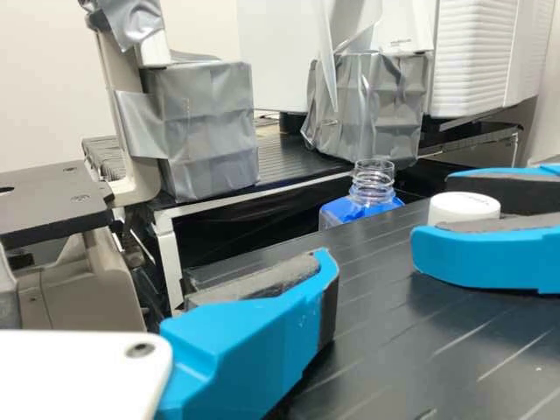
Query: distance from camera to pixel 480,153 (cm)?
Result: 68.6 cm
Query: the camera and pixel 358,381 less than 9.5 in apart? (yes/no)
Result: yes
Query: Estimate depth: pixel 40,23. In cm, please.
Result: 89.5 cm
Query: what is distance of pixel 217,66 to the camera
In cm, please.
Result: 32.4 cm
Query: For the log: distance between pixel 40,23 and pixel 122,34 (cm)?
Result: 82.5 cm
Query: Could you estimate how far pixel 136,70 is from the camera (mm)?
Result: 309 mm
